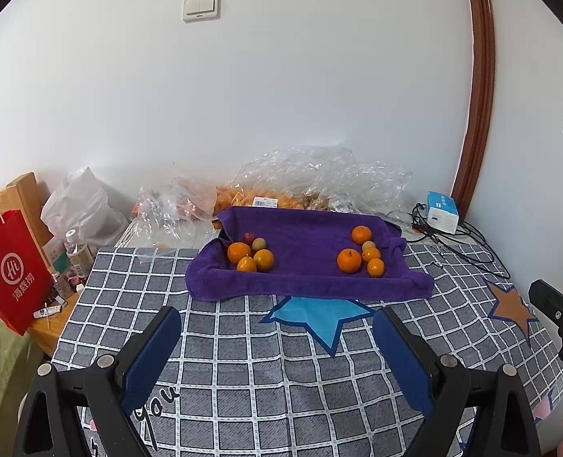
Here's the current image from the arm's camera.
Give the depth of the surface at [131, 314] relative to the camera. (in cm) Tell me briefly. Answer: I'd estimate 30.1 centimetres.
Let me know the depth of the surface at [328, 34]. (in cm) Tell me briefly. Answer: Looks like 45.4 centimetres.
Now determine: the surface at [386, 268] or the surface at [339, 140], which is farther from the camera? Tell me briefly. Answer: The surface at [339, 140] lies farther out.
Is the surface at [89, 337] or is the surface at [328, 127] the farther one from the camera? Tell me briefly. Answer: The surface at [328, 127] is the more distant one.
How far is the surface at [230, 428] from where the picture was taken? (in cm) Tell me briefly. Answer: It's 19.0 centimetres away.
